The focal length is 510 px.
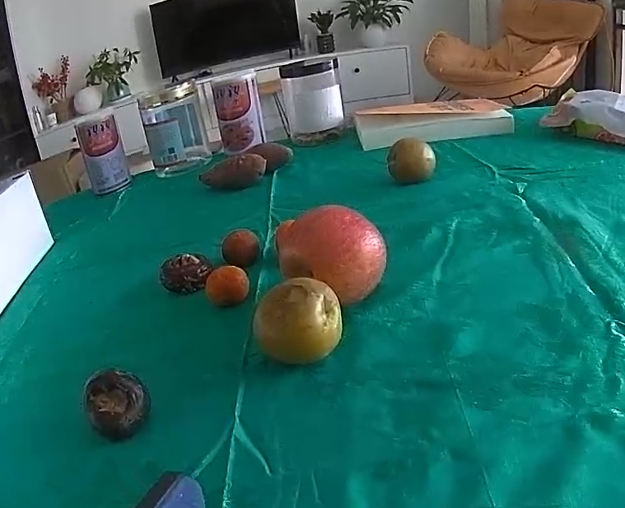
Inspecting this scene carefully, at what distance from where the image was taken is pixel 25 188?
0.542 m

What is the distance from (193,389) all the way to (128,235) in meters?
0.308

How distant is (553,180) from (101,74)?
309.3 centimetres

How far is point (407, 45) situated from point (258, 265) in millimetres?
2820

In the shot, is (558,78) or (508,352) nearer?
(508,352)

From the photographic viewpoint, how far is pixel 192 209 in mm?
578

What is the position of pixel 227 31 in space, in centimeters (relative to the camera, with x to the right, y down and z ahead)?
(-56.3, -135.6, 287.2)

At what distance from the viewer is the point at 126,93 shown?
2.968m

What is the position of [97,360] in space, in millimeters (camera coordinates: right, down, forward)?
(-164, 72, 351)

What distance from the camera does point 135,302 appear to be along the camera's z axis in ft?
1.353

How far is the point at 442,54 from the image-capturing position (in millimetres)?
2101

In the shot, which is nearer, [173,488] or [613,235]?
[173,488]

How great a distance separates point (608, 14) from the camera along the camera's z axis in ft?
6.624

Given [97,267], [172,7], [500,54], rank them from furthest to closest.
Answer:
[172,7] → [500,54] → [97,267]

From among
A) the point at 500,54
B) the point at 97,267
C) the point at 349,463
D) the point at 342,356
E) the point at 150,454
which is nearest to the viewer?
the point at 349,463

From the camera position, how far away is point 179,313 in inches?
15.00

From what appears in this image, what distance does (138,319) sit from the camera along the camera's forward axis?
386mm

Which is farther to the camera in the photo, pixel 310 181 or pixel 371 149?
pixel 371 149

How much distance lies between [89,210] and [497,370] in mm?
614

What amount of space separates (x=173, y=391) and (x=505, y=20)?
2663 millimetres

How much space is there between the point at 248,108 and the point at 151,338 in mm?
420

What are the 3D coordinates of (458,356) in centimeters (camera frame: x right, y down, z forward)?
(8.3, 5.9, 27.8)

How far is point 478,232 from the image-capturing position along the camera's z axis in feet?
1.328
